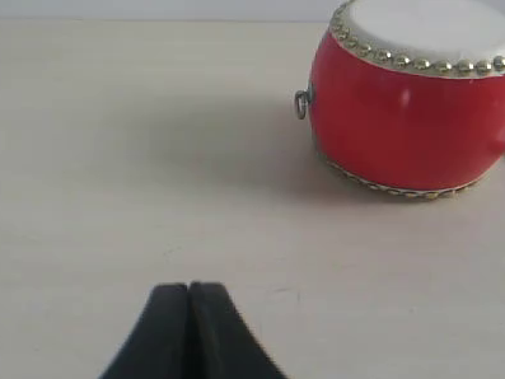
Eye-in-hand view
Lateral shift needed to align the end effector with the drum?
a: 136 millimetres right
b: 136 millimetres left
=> a
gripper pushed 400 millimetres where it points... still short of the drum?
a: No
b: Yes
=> a
